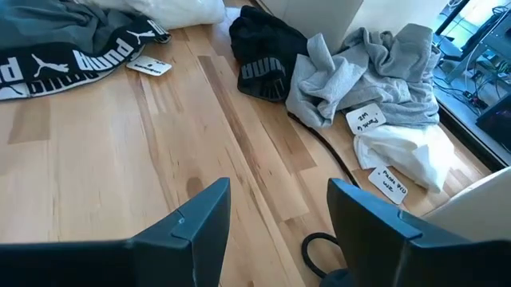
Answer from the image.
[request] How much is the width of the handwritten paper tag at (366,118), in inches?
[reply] About 1.3 in, judging by the image.
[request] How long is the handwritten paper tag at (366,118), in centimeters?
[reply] Around 4.9 cm, longest side.
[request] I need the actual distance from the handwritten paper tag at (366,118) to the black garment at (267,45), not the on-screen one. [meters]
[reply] Around 0.180 m, point to point.
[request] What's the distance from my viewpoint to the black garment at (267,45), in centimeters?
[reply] About 38.3 cm from the camera.
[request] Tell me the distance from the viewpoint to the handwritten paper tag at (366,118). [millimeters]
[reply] 370 mm from the camera.
